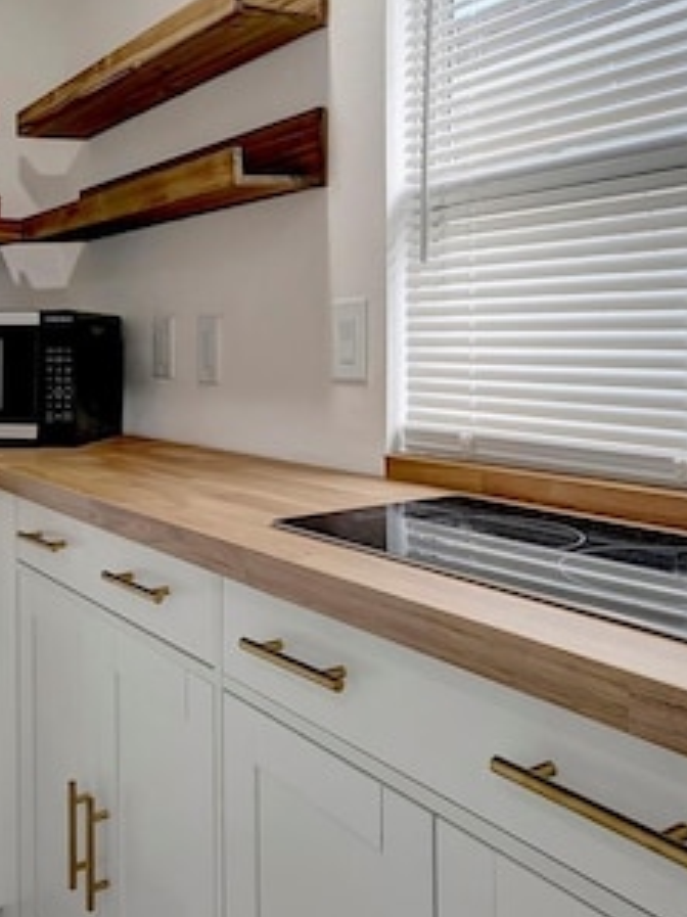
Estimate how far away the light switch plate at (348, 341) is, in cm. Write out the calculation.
Opposite edges: (351, 297), (351, 383)
Actual span ≈ 15.2 cm
Apparent span = 383 − 297 = 86 px
Focal length ≈ 960 px
Depth = focal length × actual span ÷ apparent span = 960 × 15.2 ÷ 86 = 169.7 cm
